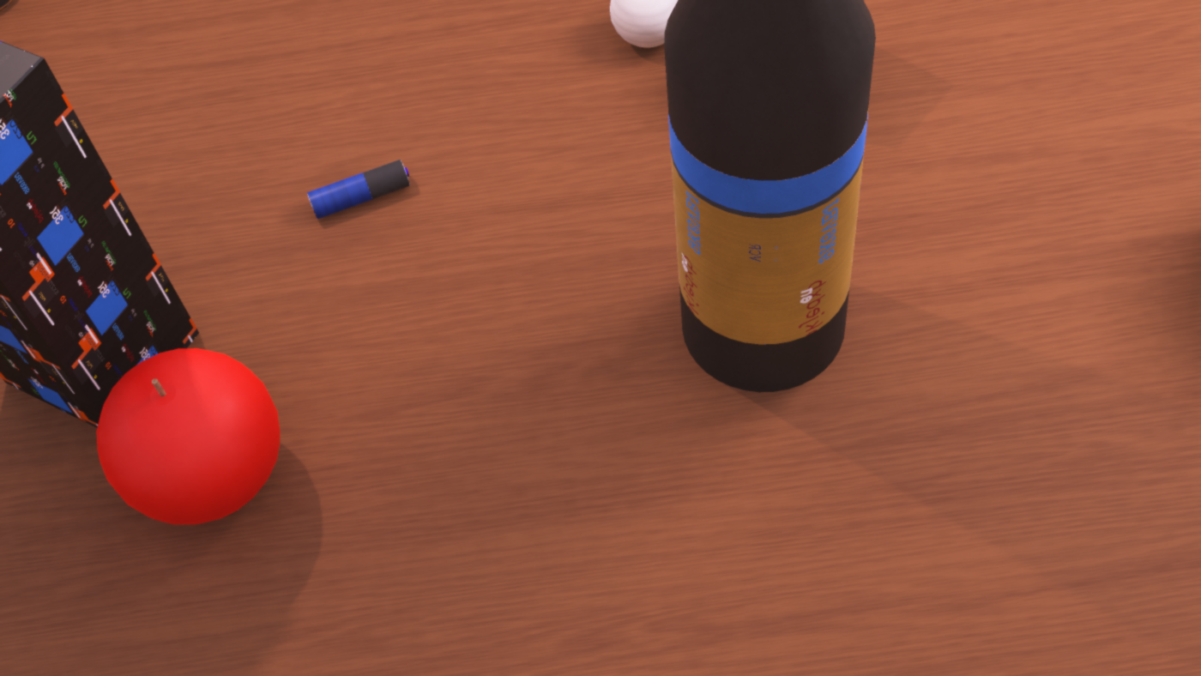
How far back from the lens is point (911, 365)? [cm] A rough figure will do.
about 66 cm

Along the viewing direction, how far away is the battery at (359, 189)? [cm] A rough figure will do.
about 73 cm

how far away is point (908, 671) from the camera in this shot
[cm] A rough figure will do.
about 58 cm

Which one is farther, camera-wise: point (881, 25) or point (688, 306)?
point (881, 25)

